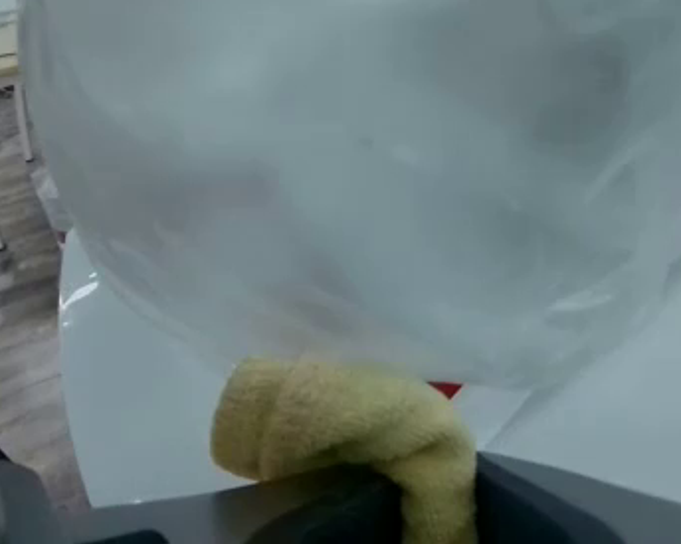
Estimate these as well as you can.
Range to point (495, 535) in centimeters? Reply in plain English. The camera depth at point (495, 535) is 6.0 centimeters.
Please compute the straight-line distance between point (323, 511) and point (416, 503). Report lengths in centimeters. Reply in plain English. Going straight from point (323, 511) to point (416, 503) covers 3.1 centimeters.
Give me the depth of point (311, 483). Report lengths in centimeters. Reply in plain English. In camera coordinates, point (311, 483) has a depth of 7.5 centimeters.
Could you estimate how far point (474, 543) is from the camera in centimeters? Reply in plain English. The camera sees point (474, 543) at a depth of 6.7 centimeters.
